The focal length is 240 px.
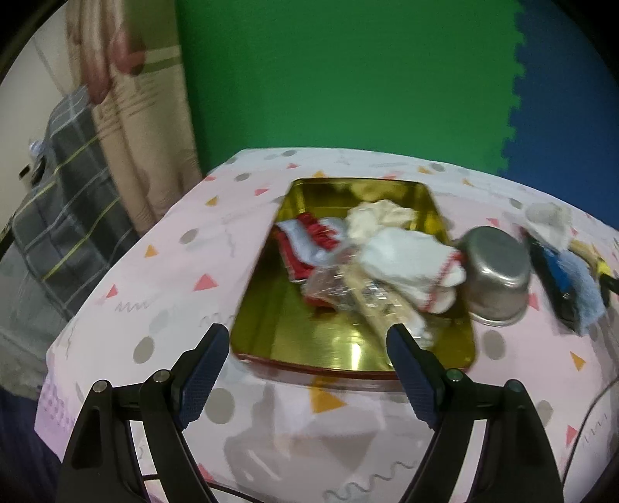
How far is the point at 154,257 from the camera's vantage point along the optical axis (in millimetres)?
299

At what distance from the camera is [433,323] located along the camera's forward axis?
184 mm

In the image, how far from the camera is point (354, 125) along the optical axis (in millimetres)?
432

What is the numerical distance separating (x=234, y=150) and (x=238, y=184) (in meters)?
0.236

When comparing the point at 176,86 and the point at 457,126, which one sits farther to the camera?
the point at 176,86

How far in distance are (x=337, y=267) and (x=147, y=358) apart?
21.1 cm

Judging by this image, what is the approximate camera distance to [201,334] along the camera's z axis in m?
0.209

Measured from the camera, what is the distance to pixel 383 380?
13.2cm

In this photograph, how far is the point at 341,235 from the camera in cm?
24.9

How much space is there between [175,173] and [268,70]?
1.053ft

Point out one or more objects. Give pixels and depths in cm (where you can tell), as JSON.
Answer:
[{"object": "upturned steel bowl", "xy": [498, 271], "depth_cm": 17.4}, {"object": "cream cloth", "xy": [382, 217]}, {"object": "gold tin tray", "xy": [310, 341], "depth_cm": 19.9}, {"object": "clear wrapper", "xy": [340, 286]}]

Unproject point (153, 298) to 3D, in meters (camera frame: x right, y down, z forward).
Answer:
(-0.190, 0.043, 0.246)

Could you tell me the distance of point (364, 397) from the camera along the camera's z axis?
0.523 feet

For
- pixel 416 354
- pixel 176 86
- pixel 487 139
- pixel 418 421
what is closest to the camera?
pixel 416 354

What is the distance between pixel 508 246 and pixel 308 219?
22.7 centimetres

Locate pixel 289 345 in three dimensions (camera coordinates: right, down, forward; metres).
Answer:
(-0.017, 0.071, 0.198)

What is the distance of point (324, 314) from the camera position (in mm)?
215

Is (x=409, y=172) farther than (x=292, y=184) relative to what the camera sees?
Yes
